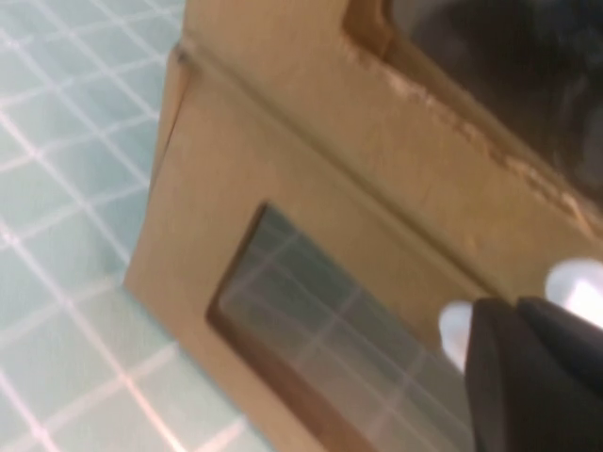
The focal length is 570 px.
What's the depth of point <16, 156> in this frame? 32.9 cm
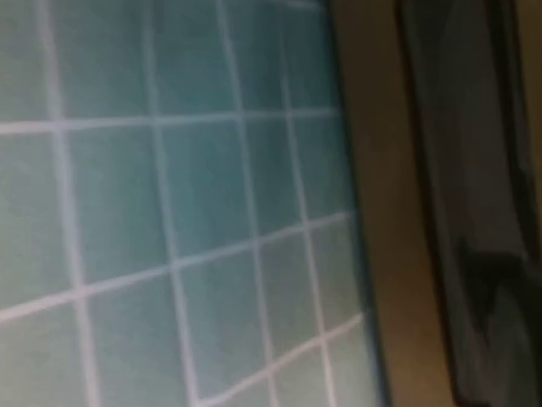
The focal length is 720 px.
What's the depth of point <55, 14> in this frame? 22.5 cm
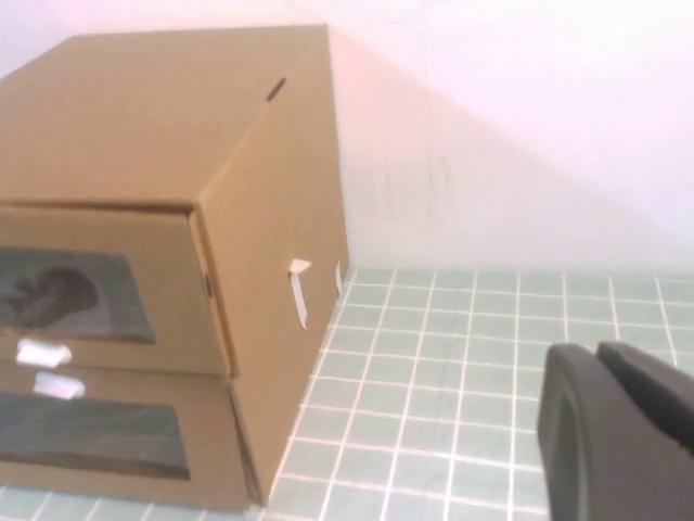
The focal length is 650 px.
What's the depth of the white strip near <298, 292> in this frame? 59.9 cm
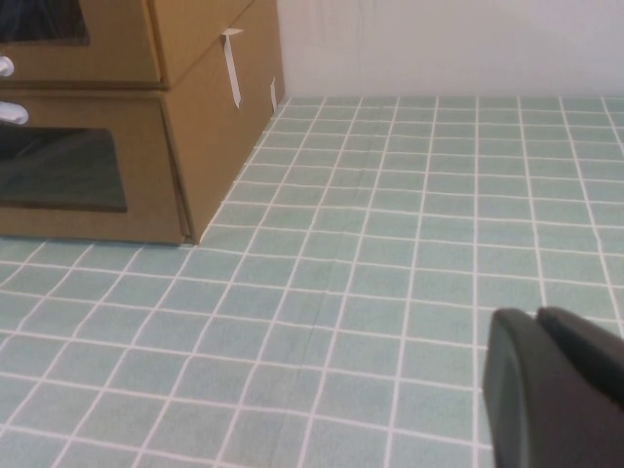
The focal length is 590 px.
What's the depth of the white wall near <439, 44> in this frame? 73.5 cm
